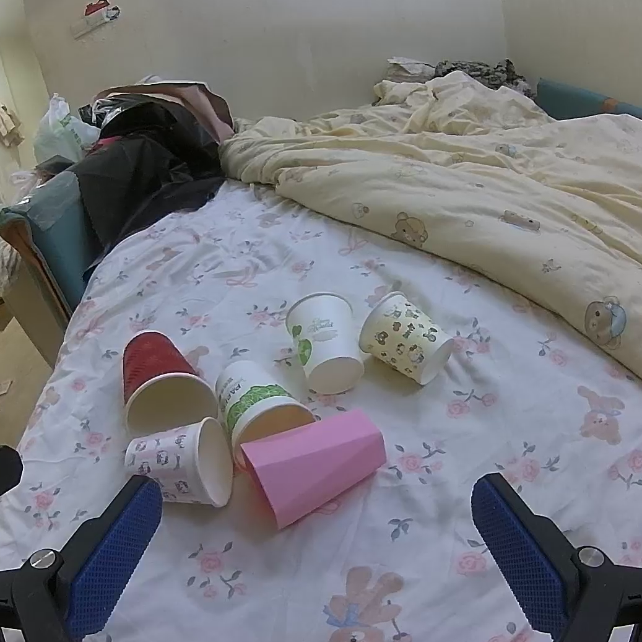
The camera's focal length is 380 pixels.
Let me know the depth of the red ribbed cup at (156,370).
I'd say 300 mm.
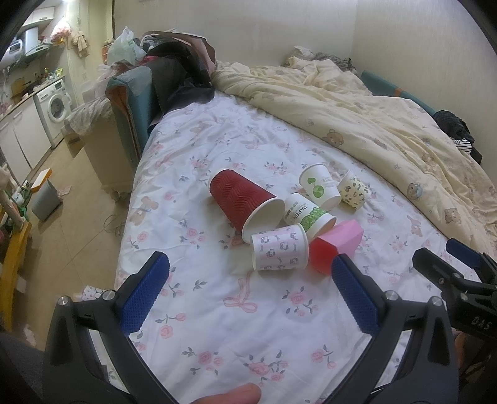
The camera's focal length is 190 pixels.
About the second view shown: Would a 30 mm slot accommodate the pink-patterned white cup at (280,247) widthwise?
No
